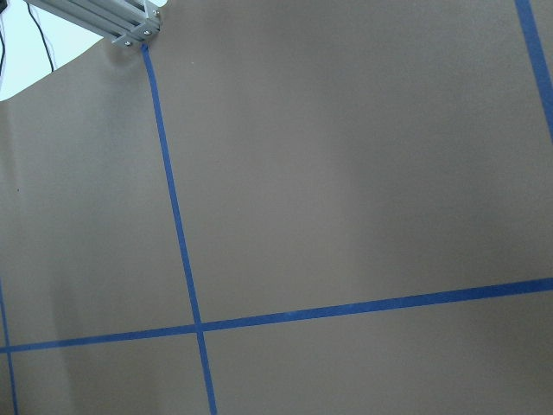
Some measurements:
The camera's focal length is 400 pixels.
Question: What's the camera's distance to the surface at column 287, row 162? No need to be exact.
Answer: 43 cm.

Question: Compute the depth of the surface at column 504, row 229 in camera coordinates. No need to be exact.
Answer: 34 cm.

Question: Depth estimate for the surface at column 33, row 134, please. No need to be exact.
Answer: 62 cm.

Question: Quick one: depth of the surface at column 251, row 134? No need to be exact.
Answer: 45 cm.

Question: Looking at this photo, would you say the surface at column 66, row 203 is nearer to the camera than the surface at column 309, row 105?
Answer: No.

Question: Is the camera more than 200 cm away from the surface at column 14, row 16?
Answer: No.

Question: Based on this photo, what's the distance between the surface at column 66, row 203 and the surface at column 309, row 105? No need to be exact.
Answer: 40 cm.

